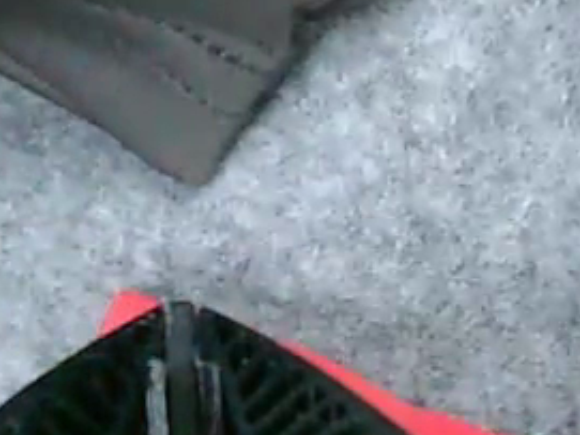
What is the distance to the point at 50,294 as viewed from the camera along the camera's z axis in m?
0.123

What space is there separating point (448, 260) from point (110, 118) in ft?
0.160

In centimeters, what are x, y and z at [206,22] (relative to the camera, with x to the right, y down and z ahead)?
(-0.9, -2.2, 10.7)

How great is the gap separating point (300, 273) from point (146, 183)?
0.023 m

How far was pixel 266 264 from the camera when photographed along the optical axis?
0.418 ft

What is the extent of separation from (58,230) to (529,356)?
6.5 cm

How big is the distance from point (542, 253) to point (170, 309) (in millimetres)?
51

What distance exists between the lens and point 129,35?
110 mm

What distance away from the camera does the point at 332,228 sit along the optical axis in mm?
129

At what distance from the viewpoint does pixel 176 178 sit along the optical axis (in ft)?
0.400

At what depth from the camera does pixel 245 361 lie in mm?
115

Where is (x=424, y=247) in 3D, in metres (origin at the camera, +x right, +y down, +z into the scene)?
(0.018, 0.004, 0.131)

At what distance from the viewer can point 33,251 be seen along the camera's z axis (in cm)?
12.2

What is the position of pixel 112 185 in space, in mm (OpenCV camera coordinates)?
(-23, -4, 123)

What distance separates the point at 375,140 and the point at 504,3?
25mm

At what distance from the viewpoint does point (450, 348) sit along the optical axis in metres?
0.133

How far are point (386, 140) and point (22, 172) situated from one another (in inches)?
1.87

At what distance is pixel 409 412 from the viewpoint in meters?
0.128
